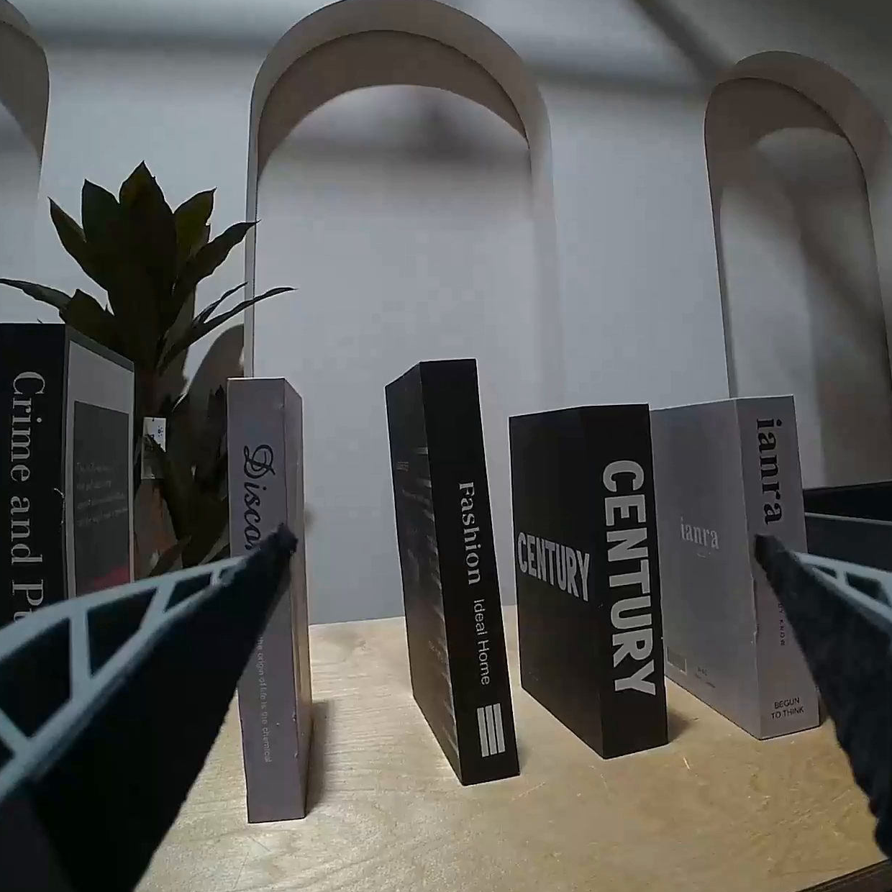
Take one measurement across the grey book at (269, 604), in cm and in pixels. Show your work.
Actual size ≈ 23.8 cm
Edge pixels: (262, 378), (276, 819)
Size in pixels = √((276 − 262)² + (819 − 378)²) = 441 px
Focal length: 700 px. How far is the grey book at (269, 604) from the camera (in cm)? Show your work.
Depth = focal length × actual size ÷ size in pixels = 700 × 23.8 ÷ 441 = 37.8 cm
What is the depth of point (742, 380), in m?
2.22
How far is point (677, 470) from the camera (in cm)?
52.3
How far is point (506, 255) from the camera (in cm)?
203.6
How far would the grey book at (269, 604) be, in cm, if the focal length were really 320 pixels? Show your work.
Depth = focal length × actual size ÷ size in pixels = 320 × 23.8 ÷ 441 = 17.3 cm
